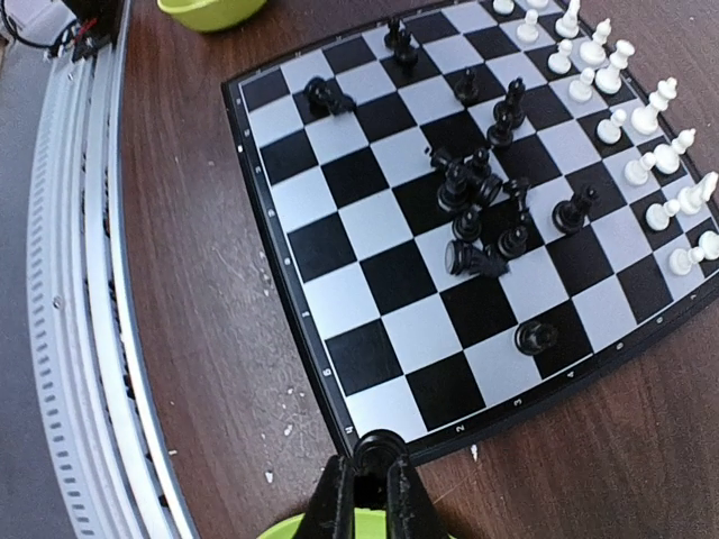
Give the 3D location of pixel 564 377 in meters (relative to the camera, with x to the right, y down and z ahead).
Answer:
(0.101, 0.057, 0.171)

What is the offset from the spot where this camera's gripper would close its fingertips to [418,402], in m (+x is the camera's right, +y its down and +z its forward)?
(0.024, 0.012, 0.086)

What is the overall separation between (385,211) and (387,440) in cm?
13.1

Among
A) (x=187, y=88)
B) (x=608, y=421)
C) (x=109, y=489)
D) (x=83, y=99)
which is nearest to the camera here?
(x=608, y=421)

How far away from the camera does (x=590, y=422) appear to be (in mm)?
176

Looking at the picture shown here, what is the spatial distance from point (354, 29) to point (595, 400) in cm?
29.2

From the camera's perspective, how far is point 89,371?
0.735 feet

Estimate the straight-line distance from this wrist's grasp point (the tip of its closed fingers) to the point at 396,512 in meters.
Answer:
0.027

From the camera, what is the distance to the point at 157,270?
23.5 cm

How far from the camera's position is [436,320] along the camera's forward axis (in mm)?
187

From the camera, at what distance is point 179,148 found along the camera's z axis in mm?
258

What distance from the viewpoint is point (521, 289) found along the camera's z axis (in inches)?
7.26

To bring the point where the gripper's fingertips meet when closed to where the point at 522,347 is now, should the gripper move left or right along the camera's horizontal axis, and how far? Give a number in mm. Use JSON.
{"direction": "right", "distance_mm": 75}

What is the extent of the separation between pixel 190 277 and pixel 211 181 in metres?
0.068

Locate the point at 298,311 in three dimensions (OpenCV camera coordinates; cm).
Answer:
(-3.5, 2.4, 19.8)

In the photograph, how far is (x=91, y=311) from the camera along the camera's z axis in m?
0.237

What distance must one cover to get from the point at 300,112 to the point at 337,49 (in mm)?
60

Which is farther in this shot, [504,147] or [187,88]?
[187,88]

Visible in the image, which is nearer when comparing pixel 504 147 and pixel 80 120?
pixel 504 147

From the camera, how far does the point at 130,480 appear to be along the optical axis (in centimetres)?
20.2

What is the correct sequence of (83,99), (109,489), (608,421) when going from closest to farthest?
(608,421), (109,489), (83,99)

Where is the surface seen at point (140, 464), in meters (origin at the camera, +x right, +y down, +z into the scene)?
(-0.152, 0.134, 0.204)

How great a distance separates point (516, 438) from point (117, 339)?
0.266 meters

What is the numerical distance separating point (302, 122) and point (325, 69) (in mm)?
47

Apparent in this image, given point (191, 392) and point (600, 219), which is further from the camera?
point (191, 392)

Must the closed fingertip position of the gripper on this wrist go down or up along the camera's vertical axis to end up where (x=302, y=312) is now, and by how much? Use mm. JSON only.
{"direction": "up", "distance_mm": 30}

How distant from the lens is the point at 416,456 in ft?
0.566
